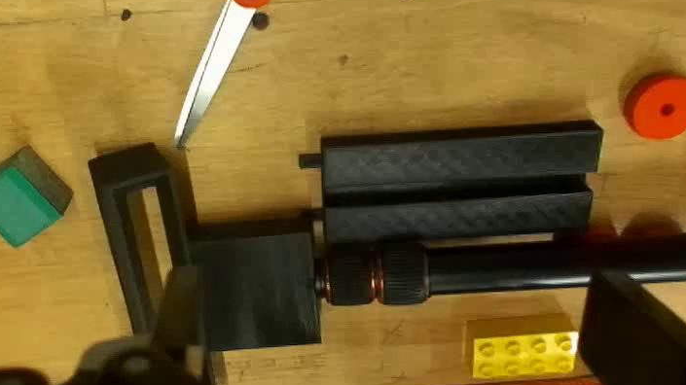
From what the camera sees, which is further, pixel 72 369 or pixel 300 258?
pixel 72 369

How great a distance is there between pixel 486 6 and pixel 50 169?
0.835 ft

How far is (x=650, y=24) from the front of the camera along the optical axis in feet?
1.295

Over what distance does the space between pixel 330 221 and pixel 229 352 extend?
0.414 ft

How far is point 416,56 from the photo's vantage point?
1.279 feet

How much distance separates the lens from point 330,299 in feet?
1.386

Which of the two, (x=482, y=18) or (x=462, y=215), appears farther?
(x=462, y=215)

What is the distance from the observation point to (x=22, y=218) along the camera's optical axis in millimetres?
366

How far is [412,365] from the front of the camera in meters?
0.483

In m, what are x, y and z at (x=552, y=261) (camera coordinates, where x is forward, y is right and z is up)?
(0.428, 0.119, -0.040)

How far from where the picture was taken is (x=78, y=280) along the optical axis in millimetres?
430

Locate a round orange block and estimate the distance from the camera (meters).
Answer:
[663, 106], 0.405 meters

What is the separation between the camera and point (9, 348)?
45.0 centimetres

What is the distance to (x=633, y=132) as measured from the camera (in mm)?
422

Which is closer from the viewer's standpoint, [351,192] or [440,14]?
[440,14]

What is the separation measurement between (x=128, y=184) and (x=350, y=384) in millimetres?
212

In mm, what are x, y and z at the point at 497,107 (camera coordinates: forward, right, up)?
(408, 84, 47)

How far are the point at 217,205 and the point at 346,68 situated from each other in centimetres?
11.1
